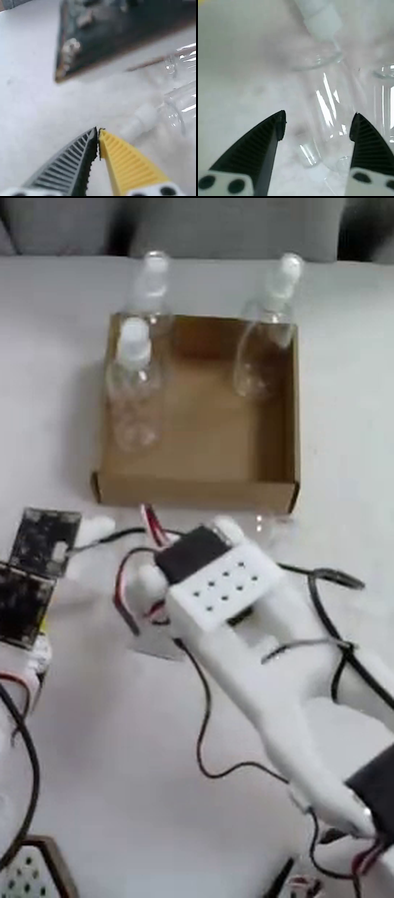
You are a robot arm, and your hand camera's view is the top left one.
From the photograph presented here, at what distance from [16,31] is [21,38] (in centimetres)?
3.1

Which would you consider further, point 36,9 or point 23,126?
point 36,9

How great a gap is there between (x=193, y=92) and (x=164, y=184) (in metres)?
0.178

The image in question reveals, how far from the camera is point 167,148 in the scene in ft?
0.666

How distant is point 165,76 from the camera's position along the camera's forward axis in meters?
0.250

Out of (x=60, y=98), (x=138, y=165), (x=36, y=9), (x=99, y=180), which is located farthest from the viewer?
(x=36, y=9)

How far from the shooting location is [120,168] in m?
0.093

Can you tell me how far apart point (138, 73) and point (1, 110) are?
0.743ft

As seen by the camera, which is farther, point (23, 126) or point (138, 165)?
point (23, 126)

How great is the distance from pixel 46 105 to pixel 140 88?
0.144 m

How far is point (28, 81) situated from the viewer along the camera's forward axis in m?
0.328

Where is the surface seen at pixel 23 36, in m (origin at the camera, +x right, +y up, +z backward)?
(-0.157, 0.131, -0.403)

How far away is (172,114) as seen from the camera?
0.728ft

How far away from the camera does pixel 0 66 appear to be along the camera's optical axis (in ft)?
1.227

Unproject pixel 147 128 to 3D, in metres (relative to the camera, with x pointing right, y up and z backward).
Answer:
(0.056, -0.034, -0.204)

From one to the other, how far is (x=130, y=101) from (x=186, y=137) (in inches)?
3.24

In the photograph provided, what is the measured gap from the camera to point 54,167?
94 millimetres

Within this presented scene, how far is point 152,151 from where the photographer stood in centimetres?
20.3

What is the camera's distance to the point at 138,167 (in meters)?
0.092

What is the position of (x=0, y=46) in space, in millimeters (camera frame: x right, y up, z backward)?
(-209, 111, -410)

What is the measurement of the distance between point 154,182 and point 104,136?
0.163ft

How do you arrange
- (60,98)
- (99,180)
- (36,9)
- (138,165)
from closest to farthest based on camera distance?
(138,165)
(99,180)
(60,98)
(36,9)

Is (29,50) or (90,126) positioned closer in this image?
(90,126)
